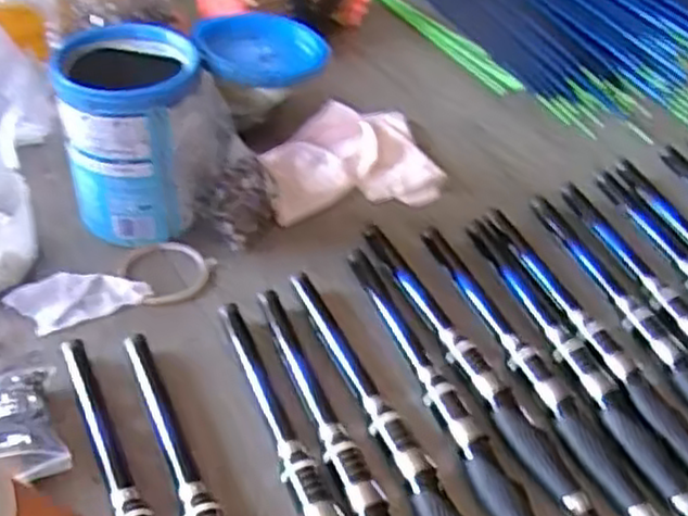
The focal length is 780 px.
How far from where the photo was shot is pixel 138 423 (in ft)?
2.082

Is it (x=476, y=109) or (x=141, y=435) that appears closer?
(x=141, y=435)

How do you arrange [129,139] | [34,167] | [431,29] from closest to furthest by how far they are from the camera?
1. [129,139]
2. [34,167]
3. [431,29]

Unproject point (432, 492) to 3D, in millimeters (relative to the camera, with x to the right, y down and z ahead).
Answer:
(65, 172, 572)

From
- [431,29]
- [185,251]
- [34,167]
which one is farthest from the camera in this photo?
[431,29]

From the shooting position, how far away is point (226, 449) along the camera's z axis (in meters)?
0.618

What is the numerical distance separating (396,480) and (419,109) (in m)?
0.600

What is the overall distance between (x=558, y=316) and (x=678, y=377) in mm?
113

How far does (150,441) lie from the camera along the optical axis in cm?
62.1

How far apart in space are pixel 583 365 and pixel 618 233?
0.686 feet

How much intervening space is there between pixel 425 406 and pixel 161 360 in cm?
23.0

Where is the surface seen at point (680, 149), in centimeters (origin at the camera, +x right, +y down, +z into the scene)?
(39.7, -12.8, 92.2)

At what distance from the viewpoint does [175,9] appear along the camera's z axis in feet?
3.275

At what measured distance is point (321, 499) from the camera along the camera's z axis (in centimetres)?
55.8

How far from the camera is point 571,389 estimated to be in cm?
64.6

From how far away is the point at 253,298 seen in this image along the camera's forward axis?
72.0 cm

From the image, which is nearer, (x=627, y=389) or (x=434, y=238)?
(x=627, y=389)

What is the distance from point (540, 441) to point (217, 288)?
1.051 feet

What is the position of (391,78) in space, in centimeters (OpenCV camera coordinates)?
(6.5, -24.8, 108.3)

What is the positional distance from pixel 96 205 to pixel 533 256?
429 mm

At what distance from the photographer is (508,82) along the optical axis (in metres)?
1.059

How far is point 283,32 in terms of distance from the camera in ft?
2.625

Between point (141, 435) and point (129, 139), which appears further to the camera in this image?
point (129, 139)
